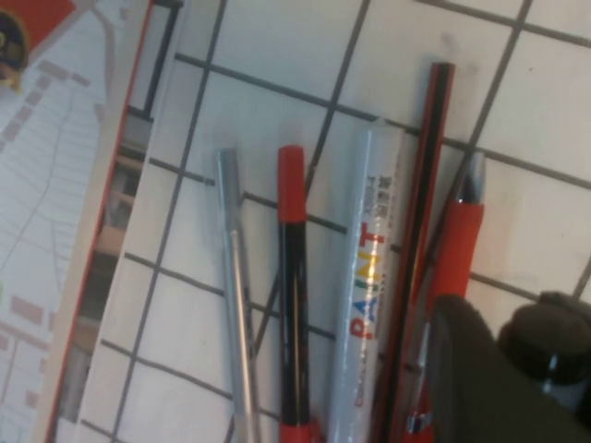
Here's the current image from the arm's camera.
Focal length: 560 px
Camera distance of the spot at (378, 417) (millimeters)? Roughly 200 millimeters.
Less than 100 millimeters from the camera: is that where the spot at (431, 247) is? No.
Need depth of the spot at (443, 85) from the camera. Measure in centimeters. Maybe 17.6 centimeters.
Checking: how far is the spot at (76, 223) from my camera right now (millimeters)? Roughly 206 millimeters from the viewpoint.
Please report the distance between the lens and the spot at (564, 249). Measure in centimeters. It's about 18.0 centimeters away.
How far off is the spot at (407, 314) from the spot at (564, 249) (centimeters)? approx 5.4 centimeters
